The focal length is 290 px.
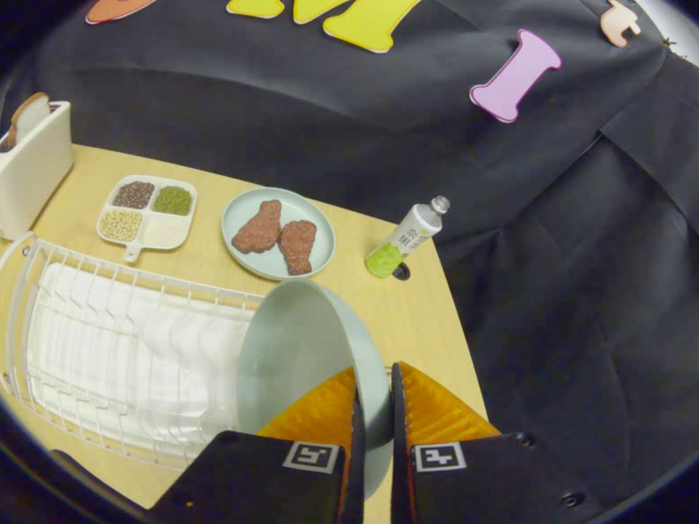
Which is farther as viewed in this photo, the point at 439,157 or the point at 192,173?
the point at 439,157

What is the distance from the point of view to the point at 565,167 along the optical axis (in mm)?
685

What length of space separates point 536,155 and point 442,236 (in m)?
0.461

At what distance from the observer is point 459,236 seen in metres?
0.966

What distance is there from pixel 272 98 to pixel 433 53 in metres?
0.345

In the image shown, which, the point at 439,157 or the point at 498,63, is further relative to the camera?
the point at 439,157

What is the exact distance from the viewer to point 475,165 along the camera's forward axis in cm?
69.4

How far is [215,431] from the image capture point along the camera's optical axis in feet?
0.837

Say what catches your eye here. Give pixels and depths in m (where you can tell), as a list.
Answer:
- white dish rack [107, 345]
- pale green plate [294, 354]
- toaster [25, 165]
- wooden table [419, 318]: 0.559 m
- divided tray [147, 210]: 0.406 m
- bottle [405, 238]: 0.488 m

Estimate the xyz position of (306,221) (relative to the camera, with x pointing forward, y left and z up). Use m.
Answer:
(0.559, 0.085, 0.090)

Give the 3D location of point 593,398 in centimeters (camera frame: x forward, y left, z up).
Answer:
(49.3, -67.8, -46.7)

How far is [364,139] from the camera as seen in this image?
601 mm

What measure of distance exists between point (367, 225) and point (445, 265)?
54.7cm

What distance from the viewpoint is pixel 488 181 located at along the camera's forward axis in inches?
29.50

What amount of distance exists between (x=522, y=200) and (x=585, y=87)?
20.18 inches

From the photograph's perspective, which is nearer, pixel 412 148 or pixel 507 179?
pixel 412 148

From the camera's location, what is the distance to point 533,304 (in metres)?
0.765

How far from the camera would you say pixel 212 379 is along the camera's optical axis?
30.6 cm
